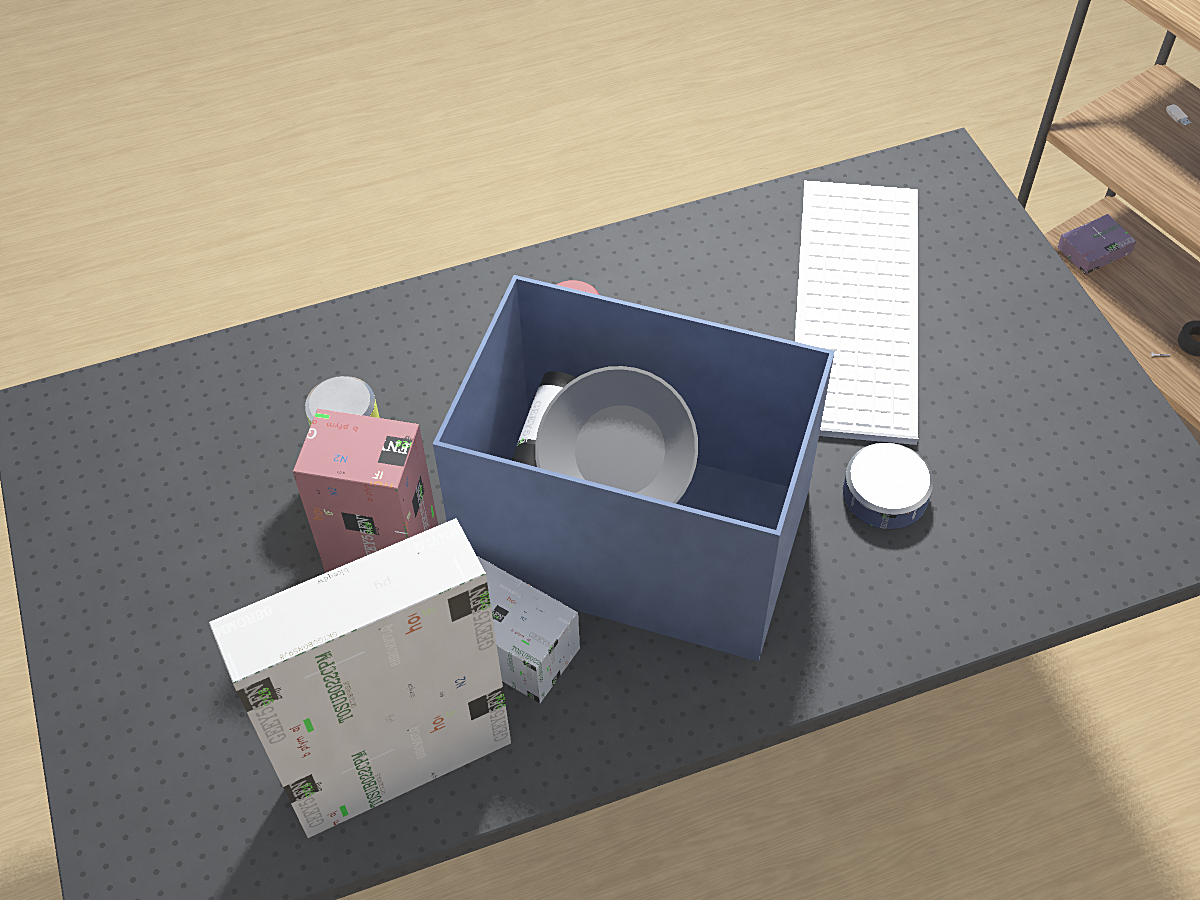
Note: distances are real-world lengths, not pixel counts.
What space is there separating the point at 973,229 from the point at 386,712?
2.982 feet

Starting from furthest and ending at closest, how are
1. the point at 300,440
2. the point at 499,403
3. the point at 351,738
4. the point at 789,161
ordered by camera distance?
the point at 789,161
the point at 300,440
the point at 499,403
the point at 351,738

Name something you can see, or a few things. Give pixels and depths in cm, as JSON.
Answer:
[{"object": "plate", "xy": [620, 433], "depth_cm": 132.6}, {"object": "can", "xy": [887, 486], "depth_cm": 141.8}]

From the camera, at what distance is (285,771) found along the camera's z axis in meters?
1.15

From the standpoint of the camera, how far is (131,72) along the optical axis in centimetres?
300.6

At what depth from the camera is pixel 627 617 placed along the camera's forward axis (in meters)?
1.36

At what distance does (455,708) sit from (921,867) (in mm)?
1061

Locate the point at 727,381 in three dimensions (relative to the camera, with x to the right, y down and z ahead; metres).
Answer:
(0.119, -0.064, 1.355)

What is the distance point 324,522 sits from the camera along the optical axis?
4.360ft

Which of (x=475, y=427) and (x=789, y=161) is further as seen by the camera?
(x=789, y=161)

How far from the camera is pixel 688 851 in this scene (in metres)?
2.04

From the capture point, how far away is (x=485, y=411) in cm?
134.4

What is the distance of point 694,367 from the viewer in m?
1.35

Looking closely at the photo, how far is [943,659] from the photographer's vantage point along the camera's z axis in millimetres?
1349

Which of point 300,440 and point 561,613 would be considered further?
point 300,440

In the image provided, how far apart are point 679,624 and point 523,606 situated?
0.15 meters

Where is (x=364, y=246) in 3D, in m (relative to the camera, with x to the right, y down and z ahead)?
(-0.439, -0.379, 2.715)

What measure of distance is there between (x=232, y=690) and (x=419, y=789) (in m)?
0.20
